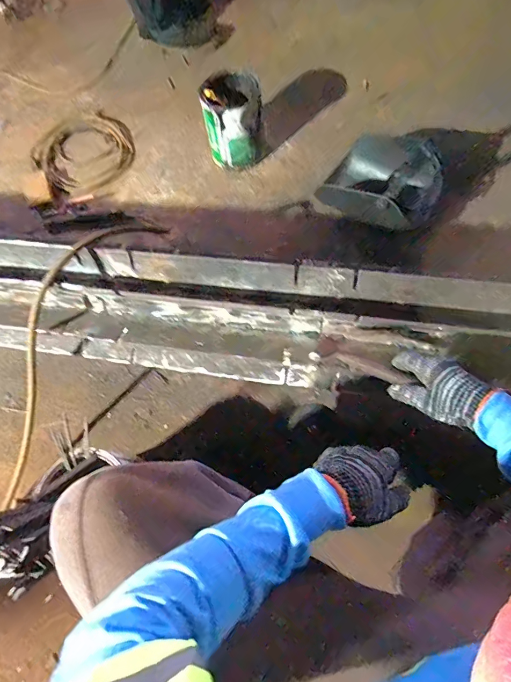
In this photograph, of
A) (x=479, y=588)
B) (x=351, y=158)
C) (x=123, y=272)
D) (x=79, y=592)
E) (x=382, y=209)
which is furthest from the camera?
(x=351, y=158)

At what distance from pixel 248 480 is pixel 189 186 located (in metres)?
0.87

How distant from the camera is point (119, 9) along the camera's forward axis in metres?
1.59

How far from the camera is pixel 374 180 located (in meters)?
1.11

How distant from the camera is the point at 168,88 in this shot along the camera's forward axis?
4.612 feet

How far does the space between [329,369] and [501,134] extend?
2.702ft

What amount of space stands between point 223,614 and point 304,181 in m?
1.18

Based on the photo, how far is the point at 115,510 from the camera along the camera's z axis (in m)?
0.39

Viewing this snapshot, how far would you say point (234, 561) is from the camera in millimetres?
344

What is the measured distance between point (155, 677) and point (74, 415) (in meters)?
0.76

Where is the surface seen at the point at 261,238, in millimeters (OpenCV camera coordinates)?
(16, -300, 1165)

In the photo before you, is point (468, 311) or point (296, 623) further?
point (468, 311)

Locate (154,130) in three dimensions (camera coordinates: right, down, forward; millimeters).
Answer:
(-344, -719, 1360)

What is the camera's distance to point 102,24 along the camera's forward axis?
1598 millimetres

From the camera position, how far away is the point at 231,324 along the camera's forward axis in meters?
0.71

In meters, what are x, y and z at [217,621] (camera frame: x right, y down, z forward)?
(-0.030, 0.219, 0.312)

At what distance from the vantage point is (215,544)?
349 mm

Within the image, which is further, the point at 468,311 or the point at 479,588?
the point at 468,311

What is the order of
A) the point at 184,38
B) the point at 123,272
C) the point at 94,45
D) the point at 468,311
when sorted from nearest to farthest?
1. the point at 468,311
2. the point at 123,272
3. the point at 184,38
4. the point at 94,45

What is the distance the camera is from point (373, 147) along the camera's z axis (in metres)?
1.05

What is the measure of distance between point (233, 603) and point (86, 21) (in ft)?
6.86

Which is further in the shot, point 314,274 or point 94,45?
point 94,45

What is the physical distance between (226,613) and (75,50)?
2017mm
